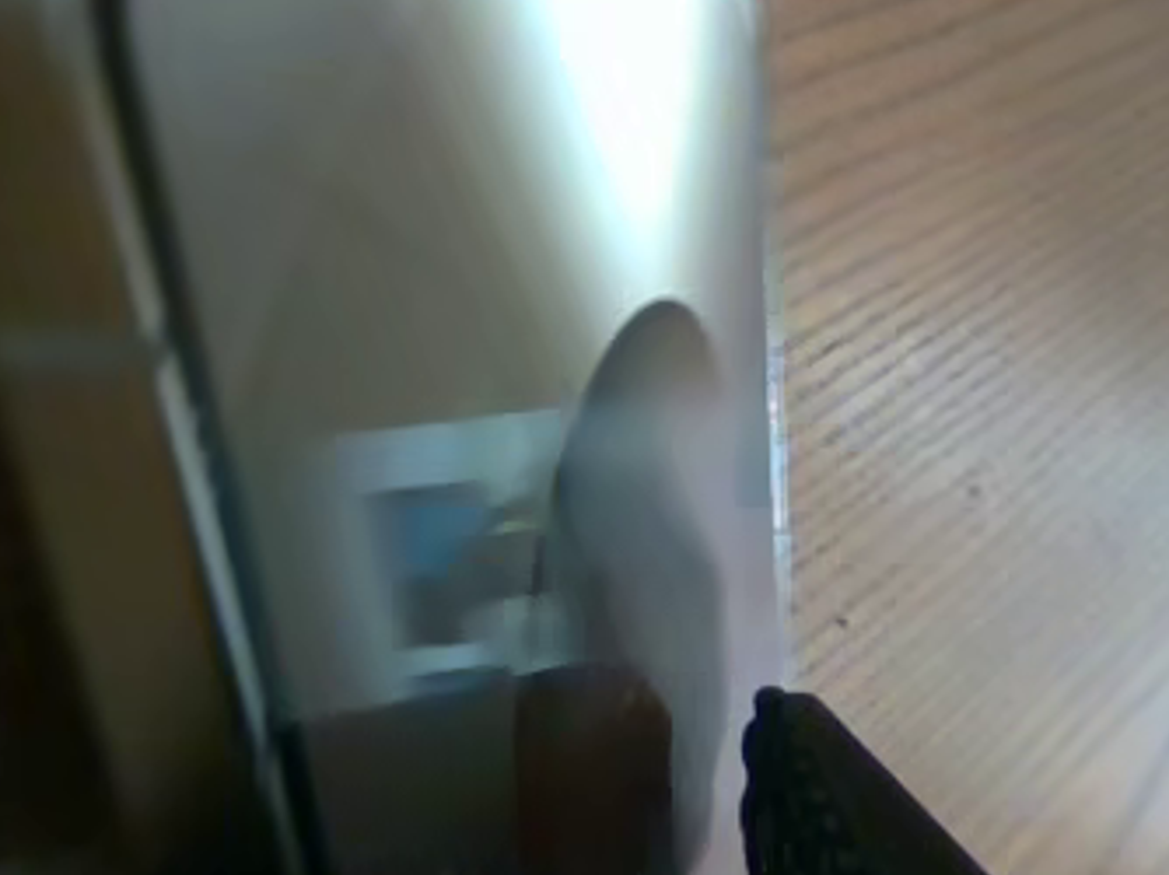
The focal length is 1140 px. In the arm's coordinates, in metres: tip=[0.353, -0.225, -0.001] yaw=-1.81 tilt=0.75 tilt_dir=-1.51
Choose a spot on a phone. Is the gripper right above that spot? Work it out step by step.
Phone: pixel (330, 89)
Spot straight below the gripper: (558, 757)
Error right in the picture ≈ -0.020 m
Error up in the picture ≈ 0.055 m
Picture right, in the arm's axes = (cos(yaw), sin(yaw)) = (cos(-1.81), sin(-1.81)) = (-0.237, -0.972)
Picture up, in the arm's axes = (-sin(yaw), cos(yaw)) = (0.972, -0.237)
Move = error right × picture right + error up × picture up = -0.020 × (-0.237, -0.972) + 0.055 × (0.972, -0.237) = (0.058, 0.006) m
Goal = tip + move = (0.353, -0.225) + (0.058, 0.006) = (0.411, -0.219) m
Length of the move = √(0.058² + 0.006²) = 0.058 m
Lined up (within 0.02 m)? 0.058 ≥ 0.02, so no
